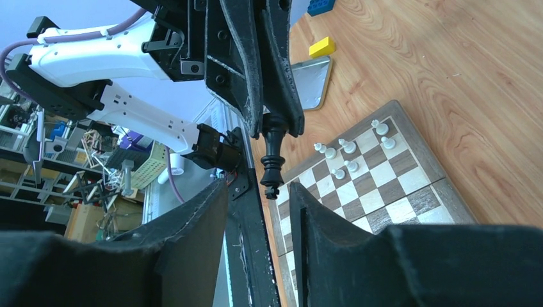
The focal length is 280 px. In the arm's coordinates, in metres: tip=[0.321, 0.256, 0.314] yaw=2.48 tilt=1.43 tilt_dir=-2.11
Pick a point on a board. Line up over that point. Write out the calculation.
Board: at (398, 191)
Spot straight below the gripper: (426, 251)
Offset right in the image ≈ -0.009 m
Offset up in the image ≈ 0.074 m
Image right, in the arm's axes = (cos(yaw), sin(yaw)) = (cos(2.48), sin(2.48)) = (-0.789, 0.614)
Image up, in the arm's axes = (-sin(yaw), cos(yaw)) = (-0.614, -0.789)
Move = offset right × image right + offset up × image up = -0.009 × (-0.789, 0.614) + 0.074 × (-0.614, -0.789) = (-0.038, -0.064) m
Goal = tip + move = (0.321, 0.256) + (-0.038, -0.064) = (0.283, 0.192) m
Distance to move = √((-0.038)² + (-0.064)²) = 0.074 m
Lined up before moving (within 0.02 m)? 0.074 ≥ 0.02, so no
